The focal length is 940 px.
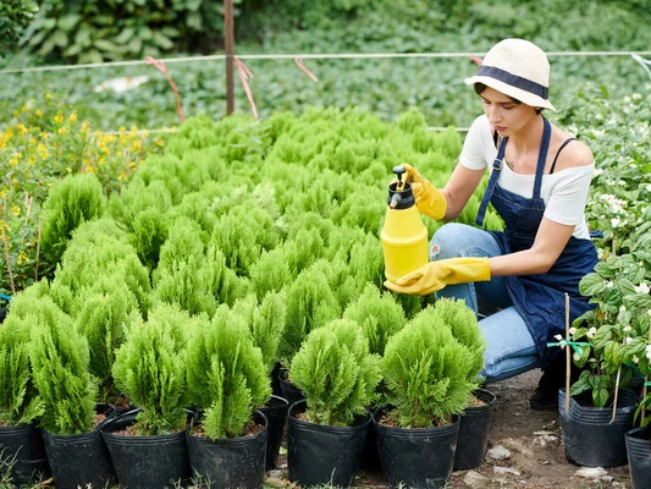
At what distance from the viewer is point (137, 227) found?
15.5ft

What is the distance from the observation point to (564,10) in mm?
14510

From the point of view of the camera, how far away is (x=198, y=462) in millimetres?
3324

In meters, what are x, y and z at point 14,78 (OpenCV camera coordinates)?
(-4.22, -2.25, 12.77)

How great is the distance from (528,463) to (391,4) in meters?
11.9

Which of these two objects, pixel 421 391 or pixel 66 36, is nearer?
pixel 421 391

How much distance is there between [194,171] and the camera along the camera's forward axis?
19.2 ft

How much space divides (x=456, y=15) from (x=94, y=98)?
234 inches

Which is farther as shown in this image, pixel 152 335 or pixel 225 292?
pixel 225 292

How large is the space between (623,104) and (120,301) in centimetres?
449

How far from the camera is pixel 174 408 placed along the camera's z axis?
3.38m

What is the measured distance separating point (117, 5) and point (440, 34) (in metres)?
4.82

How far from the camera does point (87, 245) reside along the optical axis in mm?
4554

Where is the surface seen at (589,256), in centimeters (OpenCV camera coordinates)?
(113, 5, 401)

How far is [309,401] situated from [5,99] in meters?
9.71

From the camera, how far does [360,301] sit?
376 centimetres

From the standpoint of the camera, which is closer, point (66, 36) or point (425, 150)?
point (425, 150)

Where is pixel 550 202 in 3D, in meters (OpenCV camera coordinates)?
(0.91, -0.17, 3.78)

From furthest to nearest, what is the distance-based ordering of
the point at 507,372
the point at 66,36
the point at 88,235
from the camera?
the point at 66,36 > the point at 88,235 > the point at 507,372

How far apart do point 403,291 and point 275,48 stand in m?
10.7

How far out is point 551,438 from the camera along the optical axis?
13.0 ft

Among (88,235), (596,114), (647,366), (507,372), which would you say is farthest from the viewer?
(596,114)

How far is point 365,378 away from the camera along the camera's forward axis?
3426mm
